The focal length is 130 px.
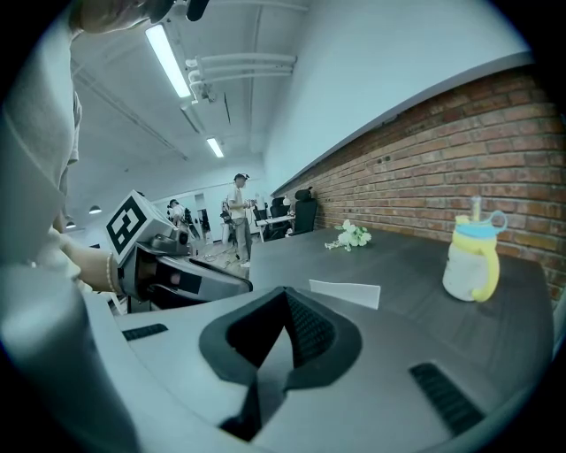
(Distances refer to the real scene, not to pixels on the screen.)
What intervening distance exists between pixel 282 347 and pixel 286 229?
6.353 feet

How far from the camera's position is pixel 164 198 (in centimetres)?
387.7

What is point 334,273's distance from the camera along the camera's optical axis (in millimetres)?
400

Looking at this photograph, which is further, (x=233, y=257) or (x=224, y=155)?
(x=224, y=155)

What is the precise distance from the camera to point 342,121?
2.625ft

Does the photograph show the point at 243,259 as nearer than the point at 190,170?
Yes

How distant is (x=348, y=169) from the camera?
1.060 meters

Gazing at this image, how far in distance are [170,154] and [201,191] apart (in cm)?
172.5

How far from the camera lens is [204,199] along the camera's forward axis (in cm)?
432.0

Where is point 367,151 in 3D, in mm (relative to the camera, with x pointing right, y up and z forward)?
(605, 537, 819)

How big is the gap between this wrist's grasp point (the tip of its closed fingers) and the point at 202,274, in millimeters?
77

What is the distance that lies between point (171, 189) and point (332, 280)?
5757mm

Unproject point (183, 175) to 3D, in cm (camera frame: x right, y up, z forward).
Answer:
(-366.0, 176.9, 397.0)

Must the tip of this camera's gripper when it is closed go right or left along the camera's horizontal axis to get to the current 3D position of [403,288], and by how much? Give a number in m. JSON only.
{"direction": "right", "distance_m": 0.300}

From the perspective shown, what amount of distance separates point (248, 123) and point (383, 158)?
328.7cm

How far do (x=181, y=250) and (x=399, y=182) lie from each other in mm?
1021

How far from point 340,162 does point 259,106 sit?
2268mm

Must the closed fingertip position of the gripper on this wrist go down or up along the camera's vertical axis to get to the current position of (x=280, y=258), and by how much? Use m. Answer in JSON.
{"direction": "down", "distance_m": 0.103}

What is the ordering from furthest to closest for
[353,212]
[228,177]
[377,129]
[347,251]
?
[228,177] > [353,212] > [377,129] > [347,251]

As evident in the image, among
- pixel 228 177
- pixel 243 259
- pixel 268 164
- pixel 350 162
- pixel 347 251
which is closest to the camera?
pixel 347 251

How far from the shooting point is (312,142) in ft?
4.205

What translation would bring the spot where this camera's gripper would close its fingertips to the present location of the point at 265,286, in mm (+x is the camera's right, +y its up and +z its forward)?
(-54, -142, 292)

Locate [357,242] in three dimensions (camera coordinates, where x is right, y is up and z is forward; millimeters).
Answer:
(334, -84, 568)

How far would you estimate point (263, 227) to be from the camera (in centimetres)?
231.6

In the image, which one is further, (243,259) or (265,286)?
(243,259)

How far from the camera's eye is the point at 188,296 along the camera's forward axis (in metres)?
0.110

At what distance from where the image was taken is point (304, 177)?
1970mm
